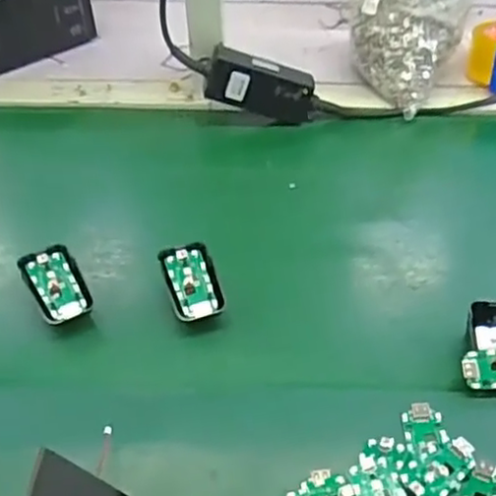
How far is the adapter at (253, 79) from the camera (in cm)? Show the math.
Edges: (209, 70), (312, 104)
Physical span ≈ 11.9 cm
Span in pixels = √((312 − 209)² + (104 − 70)²) = 108 px
Focal length ≈ 650 px
Depth = focal length × physical span ÷ span in pixels = 650 × 11.9 ÷ 108 = 71.6 cm
